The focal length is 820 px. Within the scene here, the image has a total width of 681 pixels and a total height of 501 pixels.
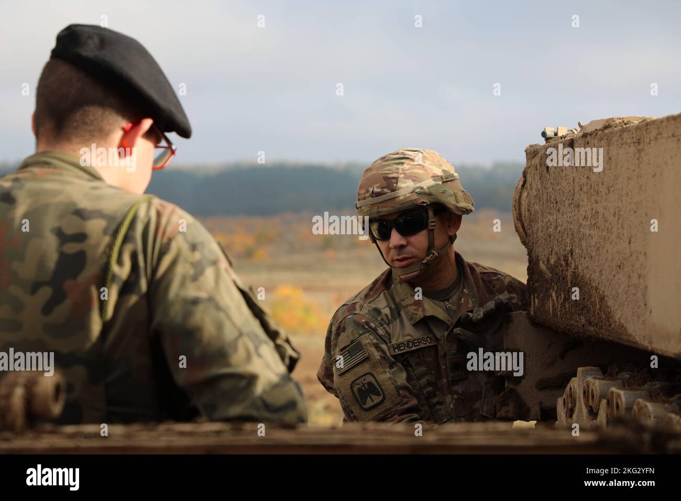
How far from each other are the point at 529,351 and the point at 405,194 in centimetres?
122

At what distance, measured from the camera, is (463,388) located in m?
5.04

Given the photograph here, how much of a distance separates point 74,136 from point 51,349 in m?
0.71

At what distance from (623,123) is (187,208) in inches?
2851

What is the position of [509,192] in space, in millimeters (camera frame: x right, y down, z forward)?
(14633, -4998, 71188)

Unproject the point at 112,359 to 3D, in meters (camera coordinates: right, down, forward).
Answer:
(-0.67, 0.32, 2.44)

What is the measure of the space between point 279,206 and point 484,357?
71892 mm

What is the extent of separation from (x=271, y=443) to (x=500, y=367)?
10.1ft

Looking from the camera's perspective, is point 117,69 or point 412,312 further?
point 412,312

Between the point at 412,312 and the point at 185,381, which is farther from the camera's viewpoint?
the point at 412,312

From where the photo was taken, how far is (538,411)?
190 inches

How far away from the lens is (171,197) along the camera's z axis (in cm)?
7750

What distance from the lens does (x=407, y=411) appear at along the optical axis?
4723 millimetres

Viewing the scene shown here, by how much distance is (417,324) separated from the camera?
204 inches

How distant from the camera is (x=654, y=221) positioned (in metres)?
3.11

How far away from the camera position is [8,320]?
8.00 feet

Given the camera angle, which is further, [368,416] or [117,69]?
[368,416]

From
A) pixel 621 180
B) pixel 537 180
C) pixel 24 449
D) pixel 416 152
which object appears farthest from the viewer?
pixel 416 152

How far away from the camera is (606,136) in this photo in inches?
141

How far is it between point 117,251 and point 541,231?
2808mm

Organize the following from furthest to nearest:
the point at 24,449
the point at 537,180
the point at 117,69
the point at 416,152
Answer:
the point at 416,152
the point at 537,180
the point at 117,69
the point at 24,449

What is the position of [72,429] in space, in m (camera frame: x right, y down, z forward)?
(-0.71, 0.48, 2.19)

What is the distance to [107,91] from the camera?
2701mm
